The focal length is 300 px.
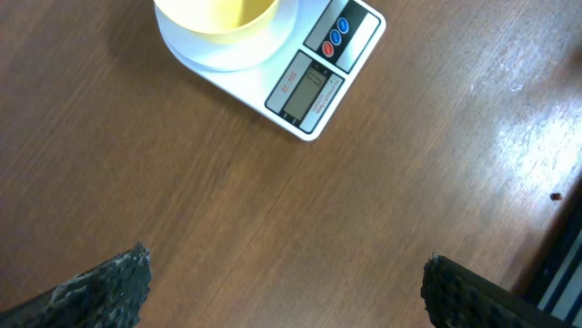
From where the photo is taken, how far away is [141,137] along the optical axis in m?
0.316

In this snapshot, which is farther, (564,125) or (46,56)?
(46,56)

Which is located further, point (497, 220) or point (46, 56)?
point (46, 56)

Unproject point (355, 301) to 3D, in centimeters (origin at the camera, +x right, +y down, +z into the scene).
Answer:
(6.4, 13.7, 29.6)

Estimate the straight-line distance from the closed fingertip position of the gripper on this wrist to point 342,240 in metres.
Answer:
0.216

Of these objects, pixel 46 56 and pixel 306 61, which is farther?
pixel 46 56

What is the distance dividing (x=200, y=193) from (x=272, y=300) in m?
0.131

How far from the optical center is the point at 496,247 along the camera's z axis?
0.296 m

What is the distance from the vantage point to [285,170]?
0.308 m

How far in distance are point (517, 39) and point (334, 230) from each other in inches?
11.08

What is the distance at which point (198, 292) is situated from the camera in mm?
301

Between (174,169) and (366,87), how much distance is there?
0.725ft

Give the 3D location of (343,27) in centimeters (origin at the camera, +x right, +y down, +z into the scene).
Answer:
(5.2, -13.8, 29.8)

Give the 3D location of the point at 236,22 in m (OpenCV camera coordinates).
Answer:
(-0.049, -0.126, 0.261)

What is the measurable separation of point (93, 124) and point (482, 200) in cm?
41.9

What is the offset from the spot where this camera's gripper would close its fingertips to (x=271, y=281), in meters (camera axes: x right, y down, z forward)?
(-0.019, 0.084, 0.204)

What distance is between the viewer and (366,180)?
304 mm

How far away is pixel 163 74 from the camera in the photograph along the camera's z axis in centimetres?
32.0

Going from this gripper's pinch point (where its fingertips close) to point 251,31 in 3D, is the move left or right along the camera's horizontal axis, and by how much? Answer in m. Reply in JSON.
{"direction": "left", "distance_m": 0.034}

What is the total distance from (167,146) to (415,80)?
27.1 centimetres

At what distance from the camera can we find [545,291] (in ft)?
0.933

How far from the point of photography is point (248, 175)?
12.15 inches

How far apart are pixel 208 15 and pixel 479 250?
0.340 m

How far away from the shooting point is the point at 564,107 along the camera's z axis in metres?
0.304

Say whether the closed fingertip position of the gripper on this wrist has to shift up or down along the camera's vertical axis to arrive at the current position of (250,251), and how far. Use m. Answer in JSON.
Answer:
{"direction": "down", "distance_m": 0.054}
